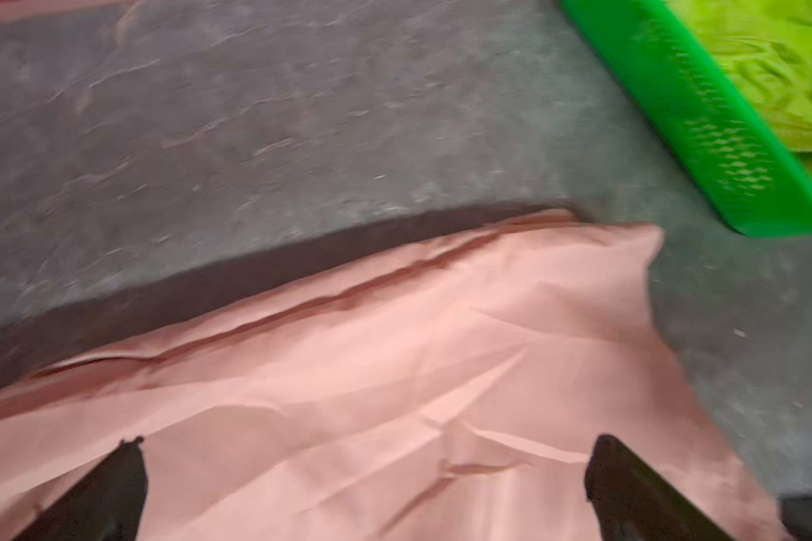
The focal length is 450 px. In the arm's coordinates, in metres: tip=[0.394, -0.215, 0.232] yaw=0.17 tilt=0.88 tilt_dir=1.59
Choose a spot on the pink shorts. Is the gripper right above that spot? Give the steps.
Pink shorts: at (356, 399)
Spot straight below the gripper: (307, 431)
Error right in the image ≈ 0.033 m
Error up in the image ≈ 0.018 m
Image right, in the arm's axes = (cos(yaw), sin(yaw)) = (cos(0.17), sin(0.17)) = (0.986, 0.169)
Image up, in the arm's axes = (-sin(yaw), cos(yaw)) = (-0.169, 0.986)
Move = error right × image right + error up × image up = 0.033 × (0.986, 0.169) + 0.018 × (-0.169, 0.986) = (0.029, 0.023) m
Target = tip + move = (0.394, -0.215) + (0.029, 0.023) = (0.423, -0.192) m
Length of the move = √(0.029² + 0.023²) = 0.037 m
Lined up (within 0.02 m)? 0.037 ≥ 0.02, so no
